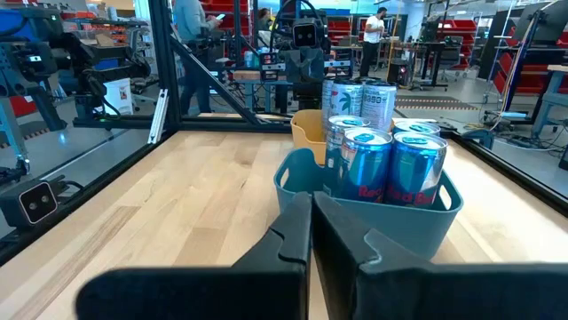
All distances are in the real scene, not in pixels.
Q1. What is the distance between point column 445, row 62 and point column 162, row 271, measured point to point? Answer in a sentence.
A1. A straight line from point column 445, row 62 to point column 162, row 271 would be 5.568 metres long.

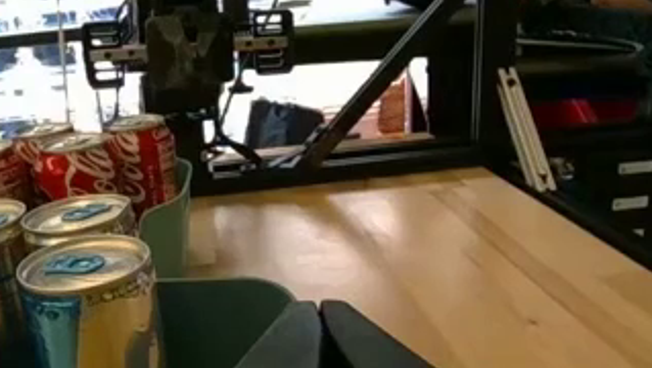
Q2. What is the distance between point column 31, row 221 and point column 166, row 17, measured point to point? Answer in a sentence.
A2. A straight line from point column 31, row 221 to point column 166, row 17 would be 0.289 metres long.

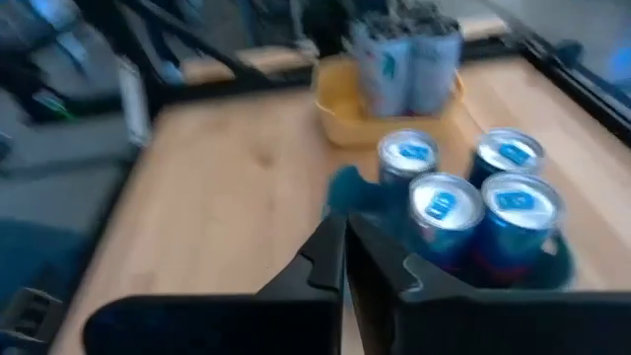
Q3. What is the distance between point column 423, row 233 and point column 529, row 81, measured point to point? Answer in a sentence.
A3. A straight line from point column 423, row 233 to point column 529, row 81 would be 0.485 metres long.

